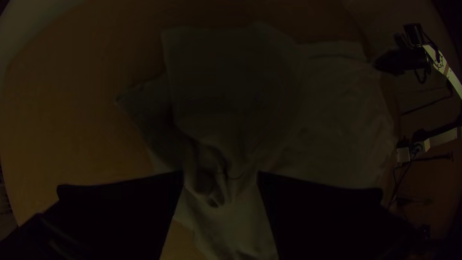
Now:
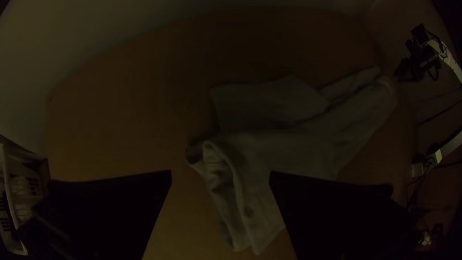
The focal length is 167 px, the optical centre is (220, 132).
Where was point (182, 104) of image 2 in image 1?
[128, 52]
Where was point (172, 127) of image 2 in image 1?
[111, 77]
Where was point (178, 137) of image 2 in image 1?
[117, 87]
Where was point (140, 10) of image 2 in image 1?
out of view
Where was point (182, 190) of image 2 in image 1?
[114, 155]
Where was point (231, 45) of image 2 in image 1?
out of view
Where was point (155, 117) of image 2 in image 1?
[96, 67]
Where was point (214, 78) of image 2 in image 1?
[170, 25]
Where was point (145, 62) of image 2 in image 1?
[100, 16]
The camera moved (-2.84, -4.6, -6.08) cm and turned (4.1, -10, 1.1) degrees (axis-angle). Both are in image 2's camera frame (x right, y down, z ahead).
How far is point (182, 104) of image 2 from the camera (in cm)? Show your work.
In image 1: (128, 52)
Lens distortion: too large to triangulate
Depth by eye ~ 26.4 cm
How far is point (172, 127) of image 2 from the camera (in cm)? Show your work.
In image 1: (111, 77)
Lens distortion: too large to triangulate
Depth by eye ~ 25.1 cm
